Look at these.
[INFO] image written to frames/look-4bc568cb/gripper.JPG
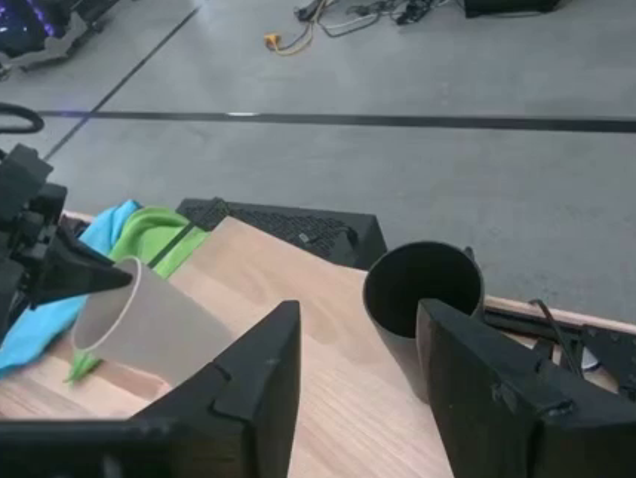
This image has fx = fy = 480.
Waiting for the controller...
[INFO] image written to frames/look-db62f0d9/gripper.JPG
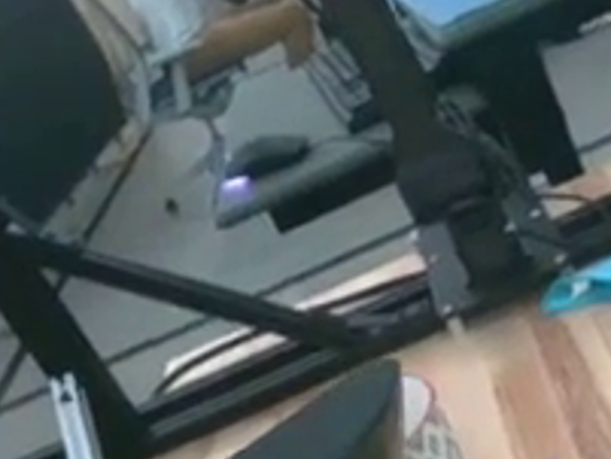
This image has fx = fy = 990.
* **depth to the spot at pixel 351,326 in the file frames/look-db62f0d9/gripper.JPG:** 0.88 metres
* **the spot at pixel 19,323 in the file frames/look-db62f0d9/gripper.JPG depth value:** 0.87 metres
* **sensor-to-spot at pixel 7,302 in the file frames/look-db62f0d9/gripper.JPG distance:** 0.86 metres
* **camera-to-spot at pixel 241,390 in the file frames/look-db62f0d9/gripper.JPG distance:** 0.92 metres
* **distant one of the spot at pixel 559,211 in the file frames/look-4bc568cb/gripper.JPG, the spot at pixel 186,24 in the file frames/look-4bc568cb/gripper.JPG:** The spot at pixel 186,24 in the file frames/look-4bc568cb/gripper.JPG
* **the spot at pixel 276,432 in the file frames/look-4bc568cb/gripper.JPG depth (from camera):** 0.07 metres
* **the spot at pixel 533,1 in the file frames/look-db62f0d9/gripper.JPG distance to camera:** 1.13 metres
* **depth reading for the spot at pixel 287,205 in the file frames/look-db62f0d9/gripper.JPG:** 1.22 metres
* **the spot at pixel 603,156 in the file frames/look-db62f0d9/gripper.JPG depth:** 3.22 metres
